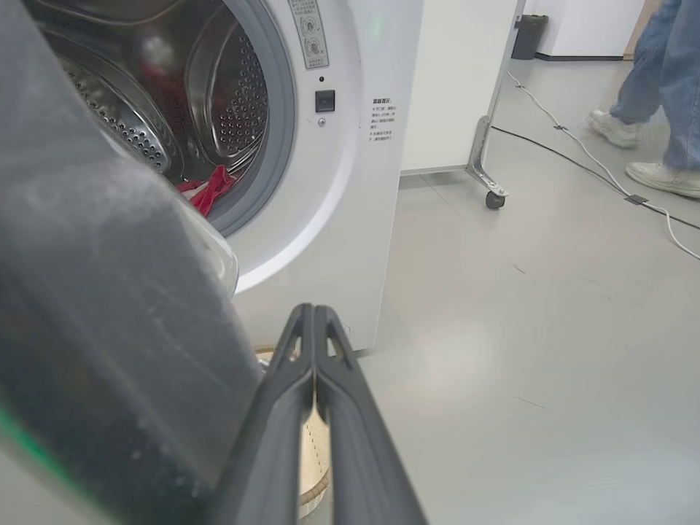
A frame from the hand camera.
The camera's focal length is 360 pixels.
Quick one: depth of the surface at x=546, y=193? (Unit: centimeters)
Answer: 123.1 cm or so.
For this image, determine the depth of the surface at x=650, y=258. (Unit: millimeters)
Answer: The surface at x=650, y=258 sits about 1023 mm away.
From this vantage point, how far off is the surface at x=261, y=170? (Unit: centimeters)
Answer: The depth is 38.9 cm.
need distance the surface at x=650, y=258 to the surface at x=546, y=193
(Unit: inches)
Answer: I'd say 13.8 in.
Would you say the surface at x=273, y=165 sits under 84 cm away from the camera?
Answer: Yes.
